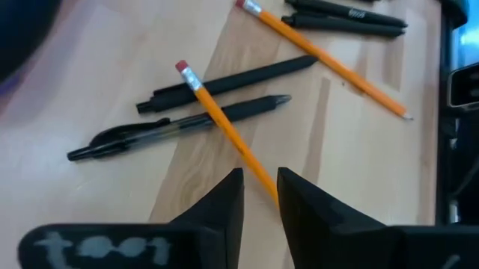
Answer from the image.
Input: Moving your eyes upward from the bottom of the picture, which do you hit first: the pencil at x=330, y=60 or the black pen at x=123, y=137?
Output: the black pen
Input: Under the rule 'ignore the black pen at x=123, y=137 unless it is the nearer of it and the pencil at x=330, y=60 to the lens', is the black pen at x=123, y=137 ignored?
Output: no
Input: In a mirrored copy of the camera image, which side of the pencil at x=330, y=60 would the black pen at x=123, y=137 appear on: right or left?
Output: right
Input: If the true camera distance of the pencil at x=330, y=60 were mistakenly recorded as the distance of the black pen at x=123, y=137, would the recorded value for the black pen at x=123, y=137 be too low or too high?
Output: too high
